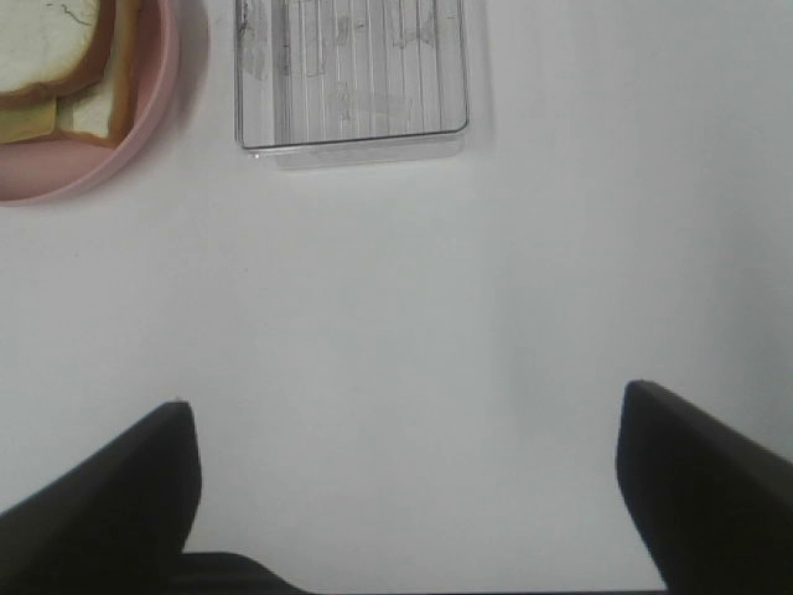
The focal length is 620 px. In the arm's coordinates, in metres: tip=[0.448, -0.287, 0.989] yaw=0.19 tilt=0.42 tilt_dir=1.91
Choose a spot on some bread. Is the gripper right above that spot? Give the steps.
Bread: pixel (56, 42)
Spot straight below the gripper: (412, 349)
Error right in the picture ≈ -0.206 m
Error up in the picture ≈ 0.176 m
Picture right, in the arm's axes = (cos(yaw), sin(yaw)) = (cos(0.19), sin(0.19)) = (0.982, 0.189)
Picture up, in the arm's axes = (-sin(yaw), cos(yaw)) = (-0.189, 0.982)
Move = error right * picture right + error up * picture up = -0.206 * (0.982, 0.189) + 0.176 * (-0.189, 0.982) = (-0.236, 0.134) m
Target = tip + move = (0.448, -0.287) + (-0.236, 0.134) = (0.212, -0.153) m
Distance to move = sqrt((-0.236)^2 + 0.134^2) = 0.271 m
Lined up (within 0.02 m)? 0.271 >= 0.02, so no
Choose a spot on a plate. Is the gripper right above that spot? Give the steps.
Plate: pixel (45, 170)
Spot straight below the gripper: (412, 349)
Error right in the picture ≈ -0.238 m
Error up in the picture ≈ 0.112 m
Picture right, in the arm's axes = (cos(yaw), sin(yaw)) = (cos(0.19), sin(0.19)) = (0.982, 0.189)
Picture up, in the arm's axes = (-sin(yaw), cos(yaw)) = (-0.189, 0.982)
Move = error right * picture right + error up * picture up = -0.238 * (0.982, 0.189) + 0.112 * (-0.189, 0.982) = (-0.255, 0.065) m
Target = tip + move = (0.448, -0.287) + (-0.255, 0.065) = (0.193, -0.222) m
Distance to move = sqrt((-0.255)^2 + 0.065^2) = 0.263 m
Lined up (within 0.02 m)? 0.263 >= 0.02, so no
